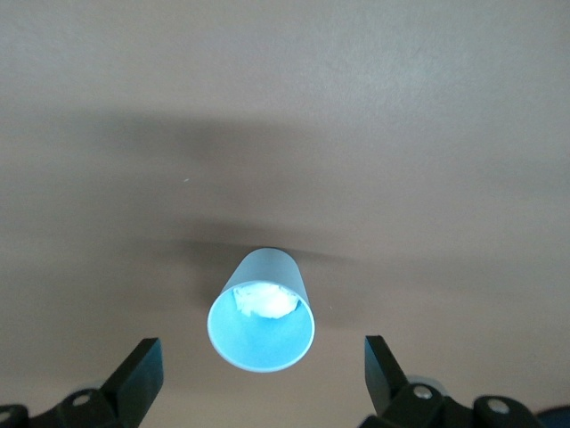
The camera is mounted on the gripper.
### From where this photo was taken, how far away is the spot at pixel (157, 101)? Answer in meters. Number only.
0.27

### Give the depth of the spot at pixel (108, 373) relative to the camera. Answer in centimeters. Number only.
36

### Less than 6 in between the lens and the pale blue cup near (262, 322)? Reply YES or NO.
NO.

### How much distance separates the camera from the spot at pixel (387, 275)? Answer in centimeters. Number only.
31

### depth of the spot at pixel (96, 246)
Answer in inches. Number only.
12

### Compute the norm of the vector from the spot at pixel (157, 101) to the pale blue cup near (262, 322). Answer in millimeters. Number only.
204

